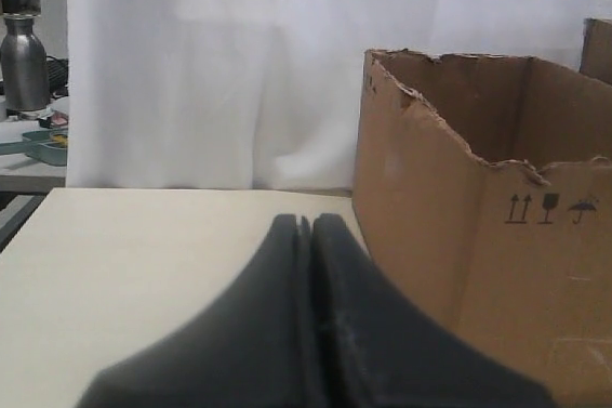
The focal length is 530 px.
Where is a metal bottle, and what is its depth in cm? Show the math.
Pixel: (22, 51)
Opposite edges: (19, 14), (27, 110)
Size in pixels = √((27 − 19)² + (110 − 14)²) = 96 px
Physical size ≈ 16.9 cm
Depth = focal length × physical size ÷ size in pixels = 530 × 16.9 ÷ 96 = 93.3 cm
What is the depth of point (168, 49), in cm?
60.8
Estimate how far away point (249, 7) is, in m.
0.596
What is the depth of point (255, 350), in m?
0.063
